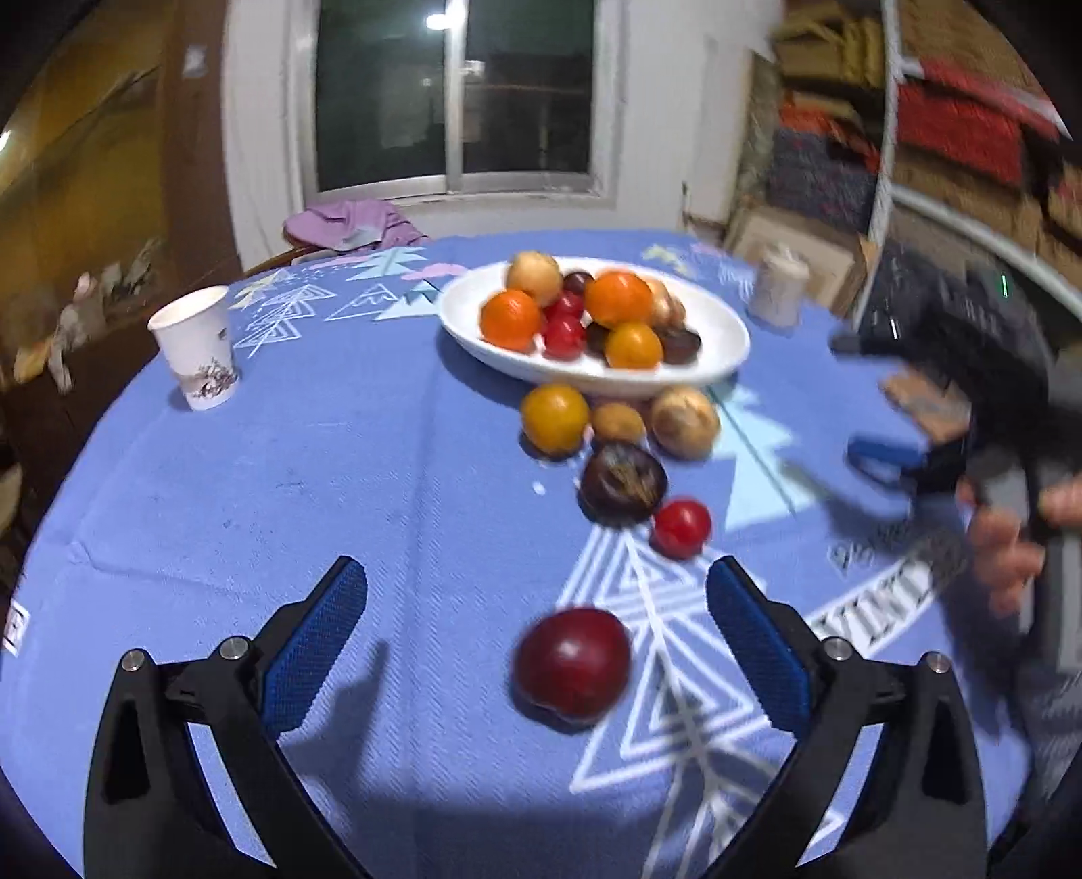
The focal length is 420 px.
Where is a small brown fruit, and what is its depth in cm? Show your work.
Position in the image: (617, 423)
Edge pixels: (591, 419), (645, 424)
Apparent size = √((645 - 591)² + (424 - 419)²) = 54 px
Actual size ≈ 3.1 cm
Distance from the camera = focal length · actual size / apparent size = 420 · 3.1 / 54 = 24.1 cm
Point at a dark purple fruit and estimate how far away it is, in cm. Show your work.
Position in the image: (623, 484)
Edge pixels: (580, 477), (667, 492)
Apparent size = √((667 - 580)² + (492 - 477)²) = 88 px
Actual size ≈ 4.3 cm
Distance from the camera = focal length · actual size / apparent size = 420 · 4.3 / 88 = 20.5 cm
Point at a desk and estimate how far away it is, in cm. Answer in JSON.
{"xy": [339, 474], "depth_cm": 21.5}
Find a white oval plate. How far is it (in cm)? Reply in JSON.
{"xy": [717, 352], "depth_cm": 31.5}
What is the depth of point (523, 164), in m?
1.30
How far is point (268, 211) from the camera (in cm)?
104.4
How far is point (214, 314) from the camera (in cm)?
23.0
